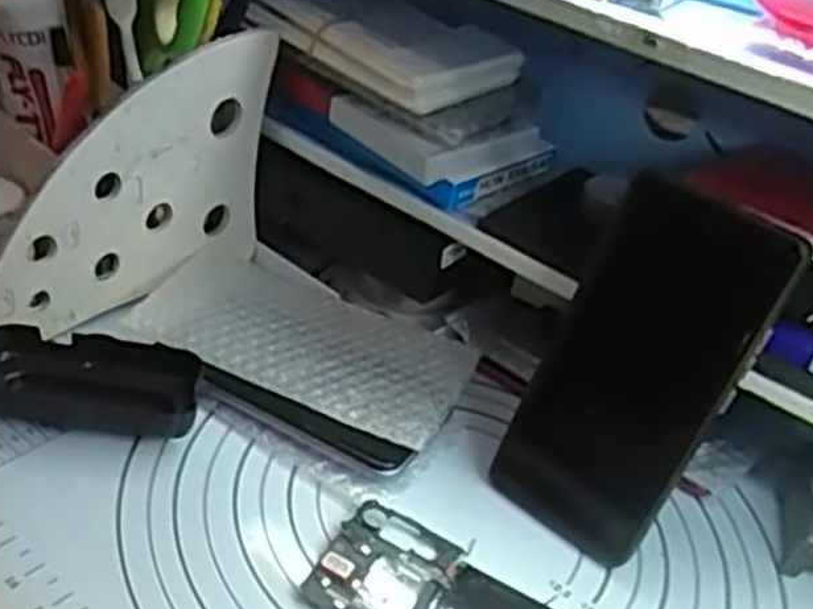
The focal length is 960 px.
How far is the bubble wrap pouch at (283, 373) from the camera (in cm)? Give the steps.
Endpoints: (155, 289), (442, 426)
Physical size ≈ 16.7 cm
Apparent size = sqrt((442 - 155)^2 + (426 - 289)^2) = 318 px
Depth = focal length * physical size / apparent size = 960 * 16.7 / 318 = 50.4 cm
